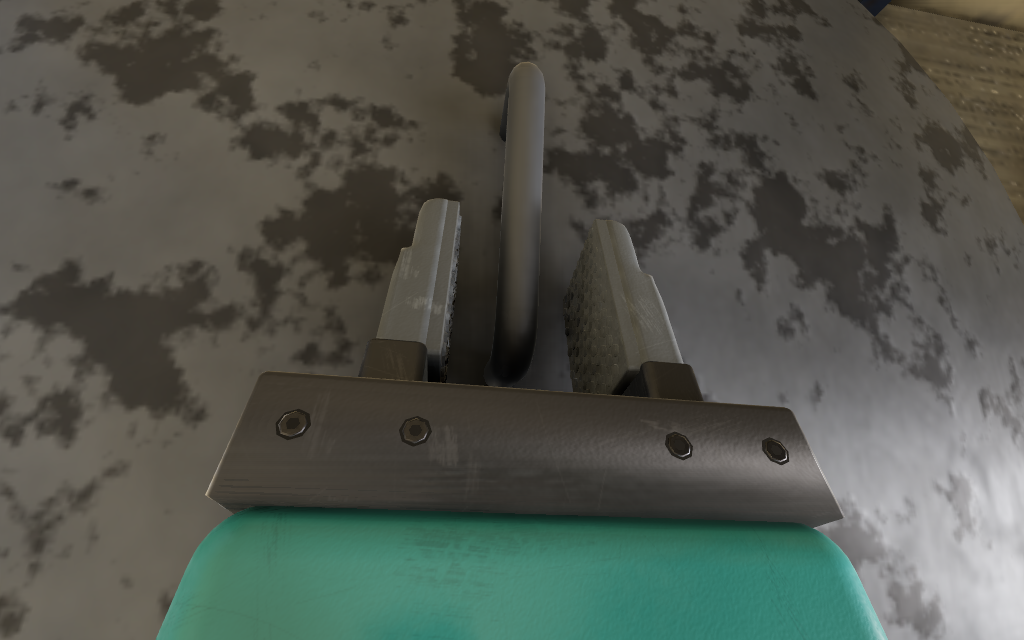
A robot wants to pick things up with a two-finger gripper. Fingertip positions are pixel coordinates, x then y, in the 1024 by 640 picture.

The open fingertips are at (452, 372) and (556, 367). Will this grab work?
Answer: No

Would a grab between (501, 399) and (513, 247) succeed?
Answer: No

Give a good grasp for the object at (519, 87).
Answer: [[463, 236], [559, 245]]

